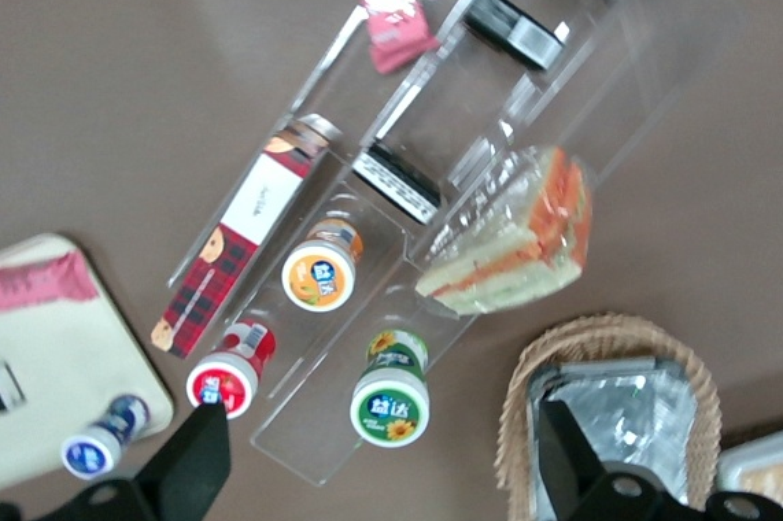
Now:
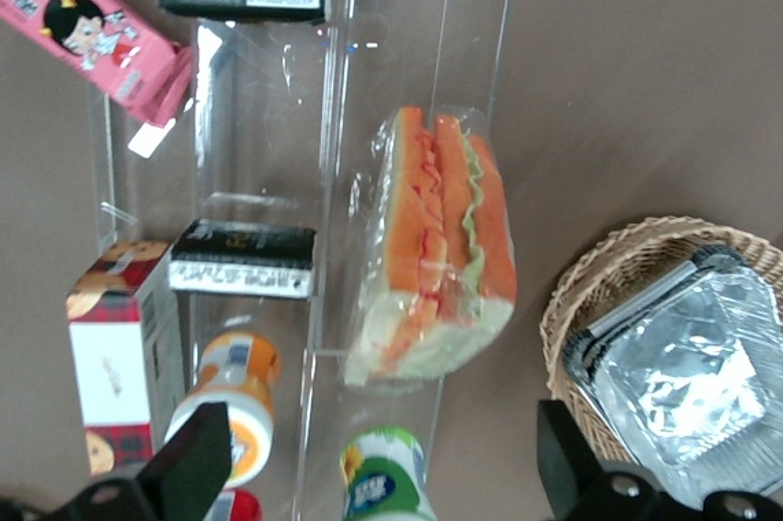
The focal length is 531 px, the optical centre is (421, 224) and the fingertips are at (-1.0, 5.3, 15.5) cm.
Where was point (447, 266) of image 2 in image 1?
[559, 234]
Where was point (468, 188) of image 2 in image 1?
[575, 208]
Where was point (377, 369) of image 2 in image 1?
[455, 282]
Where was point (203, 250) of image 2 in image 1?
[384, 158]
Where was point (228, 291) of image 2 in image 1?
[383, 190]
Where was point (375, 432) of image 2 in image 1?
[408, 333]
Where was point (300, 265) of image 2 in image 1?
[433, 201]
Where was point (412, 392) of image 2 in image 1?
[450, 319]
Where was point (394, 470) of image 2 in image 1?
[413, 358]
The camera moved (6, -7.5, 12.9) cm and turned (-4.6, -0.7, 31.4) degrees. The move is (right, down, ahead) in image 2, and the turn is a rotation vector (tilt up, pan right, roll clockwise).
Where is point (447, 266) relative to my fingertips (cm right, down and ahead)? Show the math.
In image 1: (559, 234)
Lens distortion: small
Without the rotation = (559, 234) rotated by (4.6, 0.7, -31.4) degrees = (540, 117)
Shift in y = 117 - 266 = -149 px
Pixels from centre = 117 - 224 = -107 px
Depth = (focal length * move down - pixels from centre * move ahead) / shift = (531 * (-7.5) - (-107) * 12.9) / (-149) = (-3982.5 - (-1380.3)) / (-149) = -2602.2 / (-149) = 17.5 cm
Right of the camera = (x - centre x) * depth / focal length = (447 - 421) * 17.5 / 531 = 0.9 cm
Down from the camera = (y - centre y) * depth / focal length = (266 - 224) * 17.5 / 531 = 1.4 cm
Offset = (right, down, depth) - fingertips = (0.9, 1.4, 17.5) - (-1.0, 5.3, 15.5) = (1.9, -3.9, 2.0) cm
Between the fingers? no
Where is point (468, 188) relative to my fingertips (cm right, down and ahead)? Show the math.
In image 1: (575, 208)
Lens distortion: small
Without the rotation = (575, 208) rotated by (4.6, 0.7, -31.4) degrees = (541, 86)
Shift in y = 86 - 188 = -102 px
Pixels from centre = 86 - 224 = -138 px
Depth = (focal length * move down - pixels from centre * move ahead) / shift = (531 * (-7.5) - (-138) * 12.9) / (-102) = (-3982.5 - (-1780.2)) / (-102) = -2202.3 / (-102) = 21.6 cm
Right of the camera = (x - centre x) * depth / focal length = (468 - 421) * 21.6 / 531 = 1.9 cm
Down from the camera = (y - centre y) * depth / focal length = (188 - 224) * 21.6 / 531 = -1.5 cm
Offset = (right, down, depth) - fingertips = (1.9, -1.5, 21.6) - (-1.0, 5.3, 15.5) = (2.9, -6.8, 6.1) cm
Between the fingers? no
